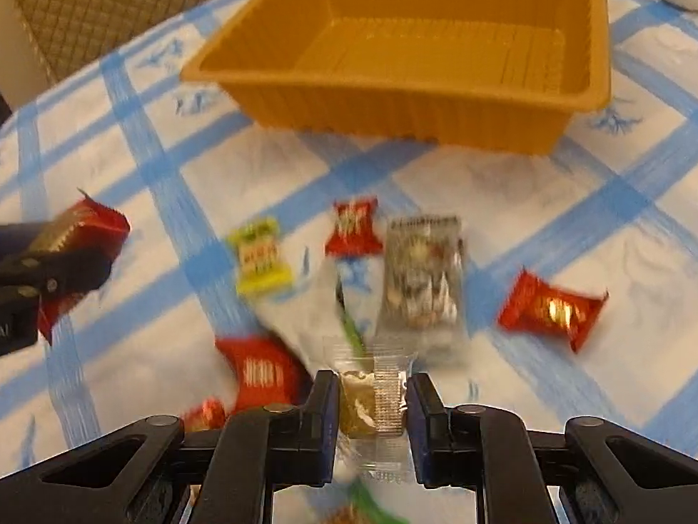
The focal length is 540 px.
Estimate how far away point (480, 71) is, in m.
0.385
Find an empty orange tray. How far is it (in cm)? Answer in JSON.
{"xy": [588, 50], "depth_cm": 28.6}
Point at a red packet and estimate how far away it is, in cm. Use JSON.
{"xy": [88, 225], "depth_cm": 20.2}
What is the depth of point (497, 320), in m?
0.263
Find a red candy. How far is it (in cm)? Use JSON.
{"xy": [552, 310], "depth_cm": 24.3}
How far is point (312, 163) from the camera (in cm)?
35.4
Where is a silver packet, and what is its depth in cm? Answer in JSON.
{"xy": [420, 285], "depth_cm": 25.9}
